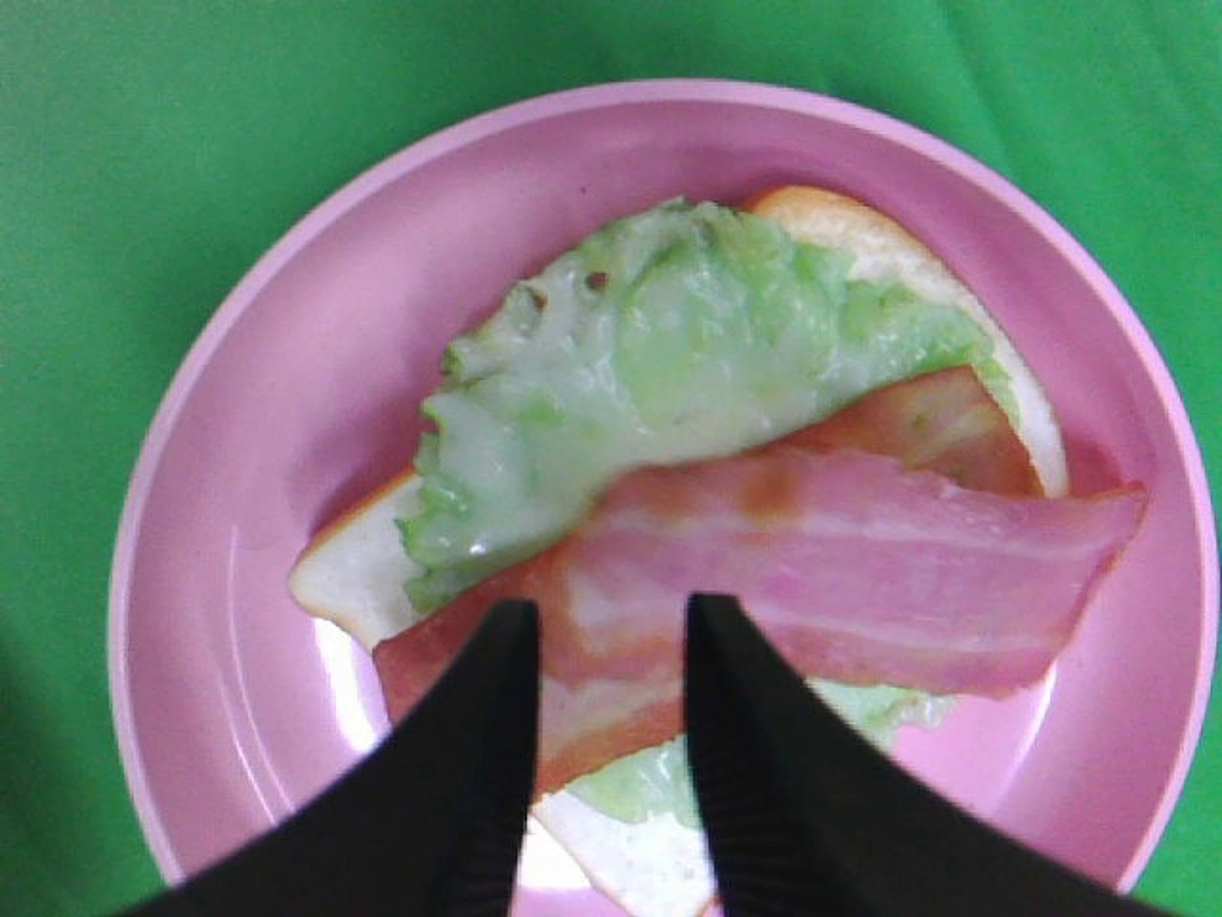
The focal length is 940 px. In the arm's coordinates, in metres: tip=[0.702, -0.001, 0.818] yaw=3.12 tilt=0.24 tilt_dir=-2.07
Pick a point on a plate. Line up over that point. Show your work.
Plate: at (249, 705)
Spot straight below the gripper: (570, 546)
Error right in the picture: about -0.062 m
Error up in the picture: about -0.037 m
Picture right, in the arm's axes = (cos(yaw), sin(yaw)) = (cos(3.12), sin(3.12)) = (-1.000, 0.022)
Picture up, in the arm's axes = (-sin(yaw), cos(yaw)) = (-0.022, -1.000)
Move = error right * picture right + error up * picture up = -0.062 * (-1.000, 0.022) + (-0.037) * (-0.022, -1.000) = (0.063, 0.036) m
Target = tip + move = (0.702, -0.001) + (0.063, 0.036) = (0.765, 0.035) m
Length of the move = sqrt(0.063^2 + 0.036^2) = 0.073 m
Lined up already (within 0.02 m)? 0.073 >= 0.02, so no
